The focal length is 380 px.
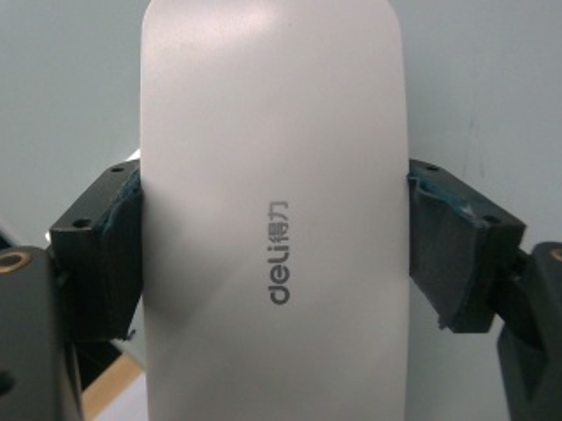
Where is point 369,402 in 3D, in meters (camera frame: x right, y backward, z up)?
(0.023, -0.103, -0.051)

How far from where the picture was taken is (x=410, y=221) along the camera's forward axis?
0.104m

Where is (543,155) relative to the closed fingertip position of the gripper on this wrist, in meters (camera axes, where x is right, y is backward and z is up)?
(0.172, -0.149, 0.031)

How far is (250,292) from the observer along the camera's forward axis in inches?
3.85

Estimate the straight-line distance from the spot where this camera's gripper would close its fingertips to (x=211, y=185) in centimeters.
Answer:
1.8

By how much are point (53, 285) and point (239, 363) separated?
0.052m

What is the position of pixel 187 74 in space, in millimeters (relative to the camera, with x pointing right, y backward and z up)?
(-25, -99, 36)

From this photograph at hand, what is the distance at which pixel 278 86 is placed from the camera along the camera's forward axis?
0.100m

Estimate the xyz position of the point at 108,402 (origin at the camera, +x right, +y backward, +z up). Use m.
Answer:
(-0.174, -0.369, -0.194)

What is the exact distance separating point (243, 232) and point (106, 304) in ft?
0.120

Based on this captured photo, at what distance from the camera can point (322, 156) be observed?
10.1 centimetres

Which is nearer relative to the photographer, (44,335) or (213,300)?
(44,335)

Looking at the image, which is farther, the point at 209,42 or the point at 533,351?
the point at 209,42

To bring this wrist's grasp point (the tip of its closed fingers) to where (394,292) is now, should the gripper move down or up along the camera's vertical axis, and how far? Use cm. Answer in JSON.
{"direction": "down", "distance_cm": 2.6}

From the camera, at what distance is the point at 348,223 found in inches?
3.99

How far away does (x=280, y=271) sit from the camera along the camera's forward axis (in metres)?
0.099

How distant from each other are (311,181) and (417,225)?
29 millimetres

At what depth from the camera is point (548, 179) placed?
0.241 meters

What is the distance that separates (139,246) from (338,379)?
0.062 metres

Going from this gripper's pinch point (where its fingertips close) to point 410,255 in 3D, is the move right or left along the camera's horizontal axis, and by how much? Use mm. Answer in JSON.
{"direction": "right", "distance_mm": 38}

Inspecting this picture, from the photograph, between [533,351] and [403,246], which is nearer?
[533,351]

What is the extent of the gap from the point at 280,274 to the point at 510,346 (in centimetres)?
5.0

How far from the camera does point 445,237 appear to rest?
0.289ft

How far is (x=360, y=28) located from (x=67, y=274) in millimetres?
93

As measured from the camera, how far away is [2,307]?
58 mm
